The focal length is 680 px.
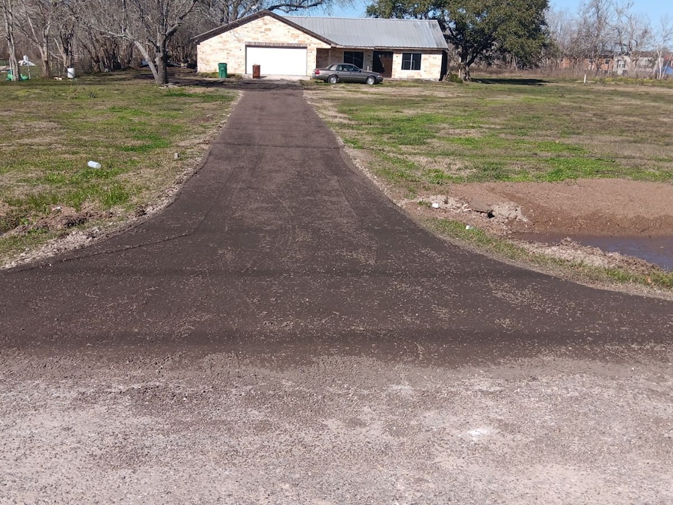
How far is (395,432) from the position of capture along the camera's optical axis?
4708mm

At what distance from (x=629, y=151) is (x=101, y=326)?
17510 mm

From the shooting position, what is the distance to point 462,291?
24.6ft

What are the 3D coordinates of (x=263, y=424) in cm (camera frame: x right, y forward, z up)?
(-51, 476, -121)

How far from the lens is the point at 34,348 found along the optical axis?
581 cm

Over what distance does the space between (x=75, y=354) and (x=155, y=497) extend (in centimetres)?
220

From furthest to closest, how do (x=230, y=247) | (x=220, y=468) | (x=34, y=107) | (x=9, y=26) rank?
(x=9, y=26)
(x=34, y=107)
(x=230, y=247)
(x=220, y=468)

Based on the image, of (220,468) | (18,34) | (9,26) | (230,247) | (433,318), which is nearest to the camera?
(220,468)

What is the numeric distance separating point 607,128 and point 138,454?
2506 centimetres

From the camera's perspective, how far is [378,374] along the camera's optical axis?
5.55 metres

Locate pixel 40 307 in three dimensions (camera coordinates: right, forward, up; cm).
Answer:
(-293, 665, -55)

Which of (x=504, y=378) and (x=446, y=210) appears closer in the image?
(x=504, y=378)

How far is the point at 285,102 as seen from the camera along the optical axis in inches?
1192

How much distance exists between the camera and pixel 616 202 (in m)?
13.1

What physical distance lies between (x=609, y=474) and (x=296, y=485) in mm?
1979

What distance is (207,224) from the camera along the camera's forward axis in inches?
392

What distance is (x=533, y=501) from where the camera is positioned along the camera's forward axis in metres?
4.03

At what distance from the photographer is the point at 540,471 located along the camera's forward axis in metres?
4.32

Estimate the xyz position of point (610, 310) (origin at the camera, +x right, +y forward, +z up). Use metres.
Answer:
(2.85, 7.11, -0.60)

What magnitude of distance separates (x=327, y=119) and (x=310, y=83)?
73.1ft

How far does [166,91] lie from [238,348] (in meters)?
32.1

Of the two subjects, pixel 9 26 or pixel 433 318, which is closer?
pixel 433 318

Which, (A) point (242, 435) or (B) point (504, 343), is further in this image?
(B) point (504, 343)
